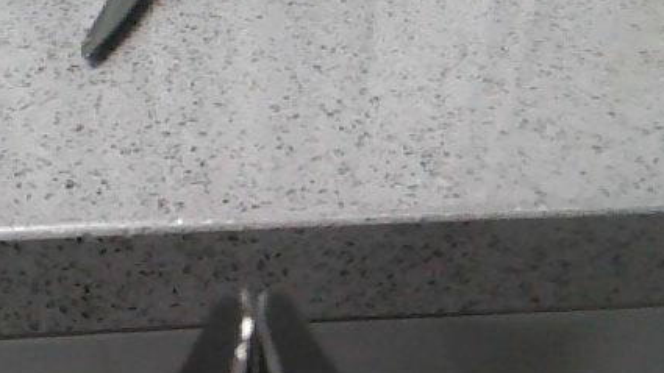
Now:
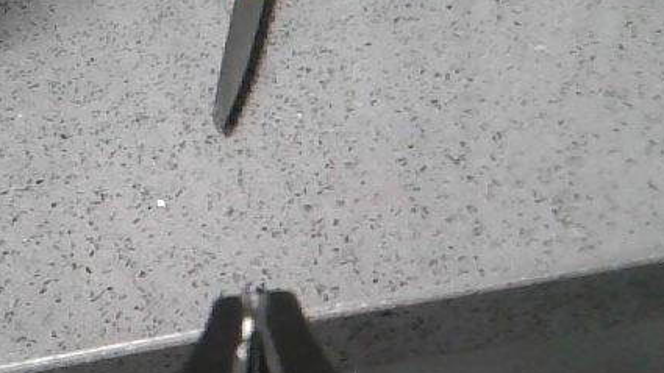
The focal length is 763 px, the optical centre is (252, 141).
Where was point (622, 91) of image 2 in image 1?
[500, 80]
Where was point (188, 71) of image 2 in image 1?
[65, 13]
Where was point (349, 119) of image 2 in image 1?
[226, 70]
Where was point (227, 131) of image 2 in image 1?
[95, 64]
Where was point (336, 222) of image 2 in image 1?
[194, 149]
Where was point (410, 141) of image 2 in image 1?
[286, 93]
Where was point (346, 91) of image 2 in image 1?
[228, 48]
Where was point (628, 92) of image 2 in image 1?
[506, 82]
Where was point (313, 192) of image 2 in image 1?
[174, 122]
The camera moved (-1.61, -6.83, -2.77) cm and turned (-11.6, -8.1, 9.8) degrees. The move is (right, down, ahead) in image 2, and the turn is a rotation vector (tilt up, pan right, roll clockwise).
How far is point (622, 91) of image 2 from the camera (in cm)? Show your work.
Same point in image 1: (500, 80)
Lens distortion: small
With the camera's turn undone = (500, 80) rotated by (11.6, 8.1, -9.8) degrees = (610, -145)
Disparity in y = -145 - 91 = -236 px
Pixels from centre = -145 - 141 = -286 px
Depth = (focal length × move down - pixels from centre × move ahead) / disparity = (763 × (-6.83) - (-286) × (-2.77)) / (-236) = (-5211.29 - 792.22) / (-236) = -6003.51 / (-236) = 25.4 cm
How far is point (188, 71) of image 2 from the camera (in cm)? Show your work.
Same point in image 1: (65, 13)
Lens distortion: small
With the camera's turn undone = (65, 13) rotated by (11.6, 8.1, -9.8) degrees = (137, -121)
Disparity in y = -121 - 71 = -192 px
Pixels from centre = -121 - 141 = -262 px
Depth = (focal length × move down - pixels from centre × move ahead) / disparity = (763 × (-6.83) - (-262) × (-2.77)) / (-192) = (-5211.29 - 725.74) / (-192) = -5937.03 / (-192) = 30.9 cm
